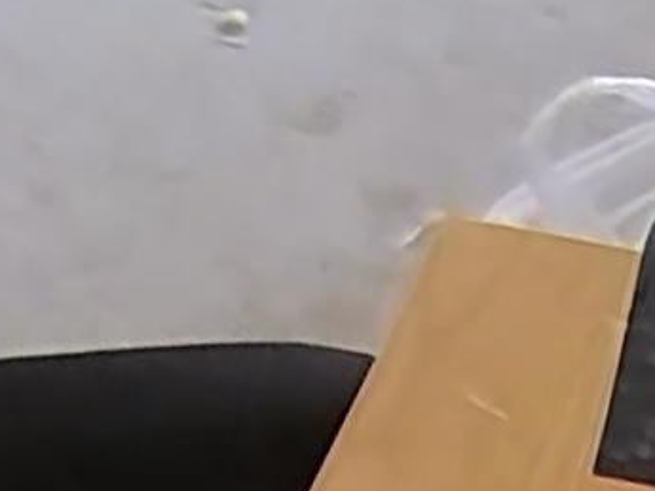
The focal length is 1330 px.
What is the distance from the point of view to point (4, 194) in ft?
4.740

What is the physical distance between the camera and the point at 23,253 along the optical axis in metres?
1.433

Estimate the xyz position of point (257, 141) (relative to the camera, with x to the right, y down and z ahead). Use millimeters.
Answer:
(-78, -117, 1494)

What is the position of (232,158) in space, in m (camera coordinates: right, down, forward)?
(-0.105, -0.097, 1.493)

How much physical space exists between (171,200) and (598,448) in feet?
3.366

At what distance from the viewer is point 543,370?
537mm

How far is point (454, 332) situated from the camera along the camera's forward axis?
55.6 cm

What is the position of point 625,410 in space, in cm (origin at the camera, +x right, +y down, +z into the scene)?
(11.8, 6.5, 52.5)

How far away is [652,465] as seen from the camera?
1.653 feet

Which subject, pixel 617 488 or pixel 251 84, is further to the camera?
pixel 251 84

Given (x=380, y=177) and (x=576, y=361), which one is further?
(x=380, y=177)

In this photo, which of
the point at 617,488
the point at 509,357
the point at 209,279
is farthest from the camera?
the point at 209,279

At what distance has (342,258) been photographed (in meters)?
1.402

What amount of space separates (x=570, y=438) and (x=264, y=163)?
38.99 inches

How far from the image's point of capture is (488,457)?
516mm

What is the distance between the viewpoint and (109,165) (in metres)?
1.548

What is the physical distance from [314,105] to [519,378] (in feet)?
3.236

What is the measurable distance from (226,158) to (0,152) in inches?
9.76

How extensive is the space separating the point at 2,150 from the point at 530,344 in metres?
1.058

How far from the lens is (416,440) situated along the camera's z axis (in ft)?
1.725

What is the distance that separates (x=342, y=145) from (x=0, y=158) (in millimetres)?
373

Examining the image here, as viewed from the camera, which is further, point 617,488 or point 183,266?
point 183,266

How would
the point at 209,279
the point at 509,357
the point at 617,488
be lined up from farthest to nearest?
the point at 209,279 > the point at 509,357 > the point at 617,488
